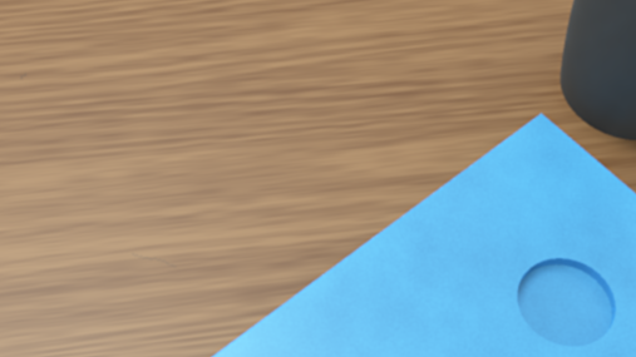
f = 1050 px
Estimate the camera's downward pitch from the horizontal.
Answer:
56 deg
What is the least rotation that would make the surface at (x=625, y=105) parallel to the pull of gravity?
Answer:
6 deg
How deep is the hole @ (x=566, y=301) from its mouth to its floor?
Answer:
0.5 centimetres
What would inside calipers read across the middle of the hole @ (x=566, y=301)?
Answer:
3.4 centimetres
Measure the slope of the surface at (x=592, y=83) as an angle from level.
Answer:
84 deg
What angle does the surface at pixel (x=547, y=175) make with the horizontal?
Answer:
0 deg
